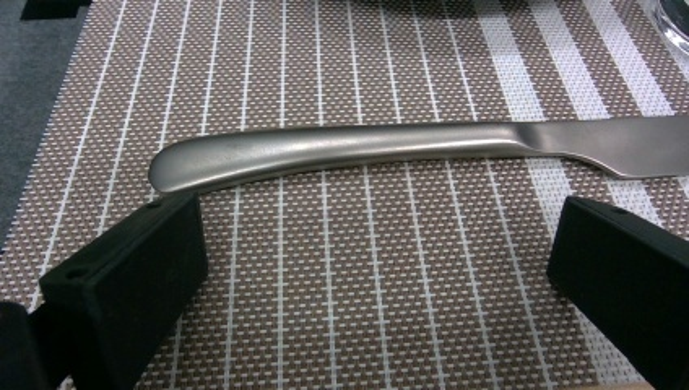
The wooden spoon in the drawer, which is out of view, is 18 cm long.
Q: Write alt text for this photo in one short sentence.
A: A metal table knife lies on a brown and white woven placemat between two black gripper fingers.
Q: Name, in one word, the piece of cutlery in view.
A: Knife
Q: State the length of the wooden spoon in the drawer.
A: 18 cm
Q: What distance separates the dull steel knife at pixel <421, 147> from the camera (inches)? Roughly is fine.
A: 4
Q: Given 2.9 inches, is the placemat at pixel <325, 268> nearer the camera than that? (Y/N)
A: N
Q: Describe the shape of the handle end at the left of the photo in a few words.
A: Rounded and slightly bulging
